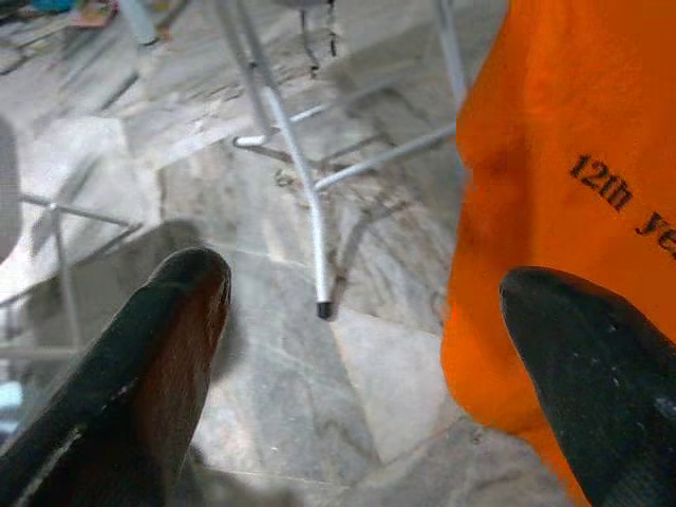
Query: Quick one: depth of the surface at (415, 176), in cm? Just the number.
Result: 96.8
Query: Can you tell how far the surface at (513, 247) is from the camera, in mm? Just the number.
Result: 398
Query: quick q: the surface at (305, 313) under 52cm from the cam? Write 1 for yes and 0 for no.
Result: 0
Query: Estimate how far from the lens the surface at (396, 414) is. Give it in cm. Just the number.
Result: 71.1
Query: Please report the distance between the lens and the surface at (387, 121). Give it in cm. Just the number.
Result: 108.3
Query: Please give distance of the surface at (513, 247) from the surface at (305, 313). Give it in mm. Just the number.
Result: 512
